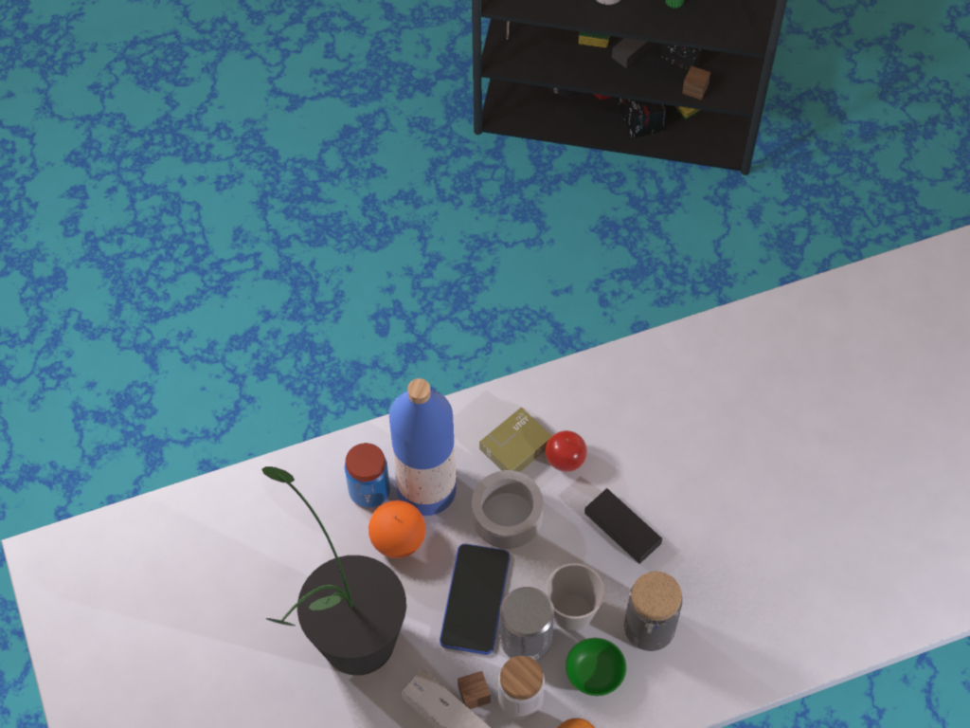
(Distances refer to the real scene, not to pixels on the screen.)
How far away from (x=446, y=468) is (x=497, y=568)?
0.173 metres

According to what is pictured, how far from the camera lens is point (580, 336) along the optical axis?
3.509 m

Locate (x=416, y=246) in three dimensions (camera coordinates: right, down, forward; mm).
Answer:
(-144, -246, 3619)

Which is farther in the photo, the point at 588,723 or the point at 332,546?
the point at 588,723

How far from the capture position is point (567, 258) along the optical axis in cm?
360.3

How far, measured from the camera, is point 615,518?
2.513 m

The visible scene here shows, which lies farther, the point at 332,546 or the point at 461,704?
the point at 461,704

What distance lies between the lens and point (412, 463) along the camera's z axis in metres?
2.393

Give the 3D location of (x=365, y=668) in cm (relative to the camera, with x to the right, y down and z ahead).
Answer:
(-16.6, 42.1, 238.0)

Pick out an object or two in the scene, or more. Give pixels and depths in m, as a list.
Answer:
- jar [653, 610]: 2.329 m

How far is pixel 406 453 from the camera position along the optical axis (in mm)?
2374

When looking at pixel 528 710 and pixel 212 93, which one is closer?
pixel 528 710

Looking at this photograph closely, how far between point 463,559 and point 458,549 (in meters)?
0.018

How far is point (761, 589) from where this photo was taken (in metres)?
2.482

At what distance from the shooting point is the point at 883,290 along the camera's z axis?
273.0 cm

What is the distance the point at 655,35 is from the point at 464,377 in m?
0.776

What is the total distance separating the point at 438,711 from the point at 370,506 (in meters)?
0.337

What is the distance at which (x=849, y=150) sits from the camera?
373.7 centimetres
